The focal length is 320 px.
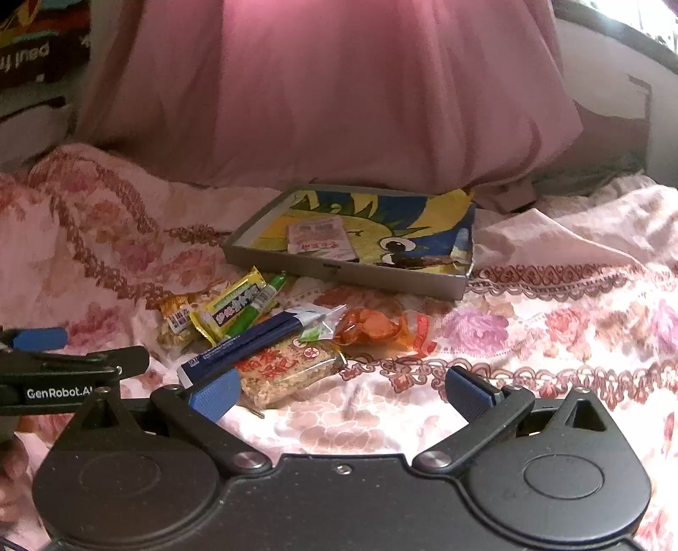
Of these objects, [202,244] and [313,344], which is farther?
[202,244]

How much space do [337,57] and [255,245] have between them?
513mm

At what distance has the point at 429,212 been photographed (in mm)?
541

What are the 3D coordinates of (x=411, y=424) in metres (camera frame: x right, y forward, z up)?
(0.060, 0.258, -0.116)

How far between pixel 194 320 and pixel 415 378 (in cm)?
24.1

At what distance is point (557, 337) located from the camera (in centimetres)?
31.2

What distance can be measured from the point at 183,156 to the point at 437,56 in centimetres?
78.9

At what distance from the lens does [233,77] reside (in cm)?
64.0

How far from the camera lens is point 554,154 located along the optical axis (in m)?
0.493

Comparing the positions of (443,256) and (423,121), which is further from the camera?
(423,121)

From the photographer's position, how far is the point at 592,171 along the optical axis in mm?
587

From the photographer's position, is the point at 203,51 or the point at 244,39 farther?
the point at 203,51

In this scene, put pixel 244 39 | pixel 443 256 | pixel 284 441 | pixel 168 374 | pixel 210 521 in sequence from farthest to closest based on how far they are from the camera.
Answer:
pixel 244 39, pixel 443 256, pixel 168 374, pixel 284 441, pixel 210 521

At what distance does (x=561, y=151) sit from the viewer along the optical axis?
49.2 cm

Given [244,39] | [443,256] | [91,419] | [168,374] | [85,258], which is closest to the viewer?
[91,419]

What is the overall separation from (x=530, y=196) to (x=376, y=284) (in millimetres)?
471

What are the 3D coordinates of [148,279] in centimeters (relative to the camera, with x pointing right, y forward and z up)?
(-32.2, 45.5, 2.2)

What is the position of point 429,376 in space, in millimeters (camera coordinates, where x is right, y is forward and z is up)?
(82, 285, -78)

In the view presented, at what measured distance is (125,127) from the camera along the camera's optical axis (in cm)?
74.7

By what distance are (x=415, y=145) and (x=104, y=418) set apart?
2.291ft

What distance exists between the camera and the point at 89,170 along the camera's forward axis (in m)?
0.506

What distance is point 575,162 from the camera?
0.605 meters

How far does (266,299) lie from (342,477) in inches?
12.89
